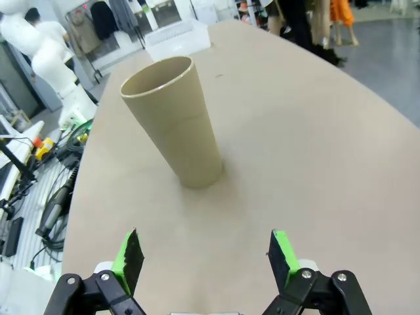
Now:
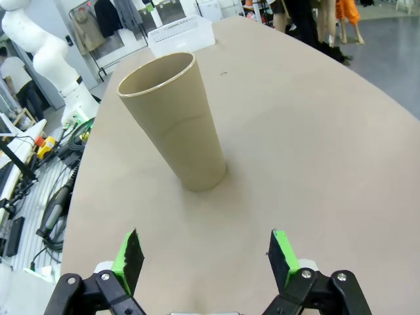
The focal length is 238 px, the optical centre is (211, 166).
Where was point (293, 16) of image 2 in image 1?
[288, 19]
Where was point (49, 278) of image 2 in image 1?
[49, 277]
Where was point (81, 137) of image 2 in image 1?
[79, 138]
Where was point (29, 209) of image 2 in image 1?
[28, 209]
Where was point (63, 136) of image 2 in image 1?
[61, 138]
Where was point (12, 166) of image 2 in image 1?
[11, 167]
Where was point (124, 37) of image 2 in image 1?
[120, 39]
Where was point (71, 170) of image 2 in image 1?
[70, 171]
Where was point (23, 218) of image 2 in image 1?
[22, 219]
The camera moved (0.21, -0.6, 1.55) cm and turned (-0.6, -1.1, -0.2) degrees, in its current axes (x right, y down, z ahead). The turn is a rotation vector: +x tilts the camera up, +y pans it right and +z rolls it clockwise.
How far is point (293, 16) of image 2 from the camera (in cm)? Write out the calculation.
In image 1: (288, 19)
Lens distortion: too large to triangulate
Depth ≈ 163.2 cm
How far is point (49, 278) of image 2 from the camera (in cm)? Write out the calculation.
In image 1: (49, 277)
Lens distortion: too large to triangulate
Depth ≈ 42.1 cm
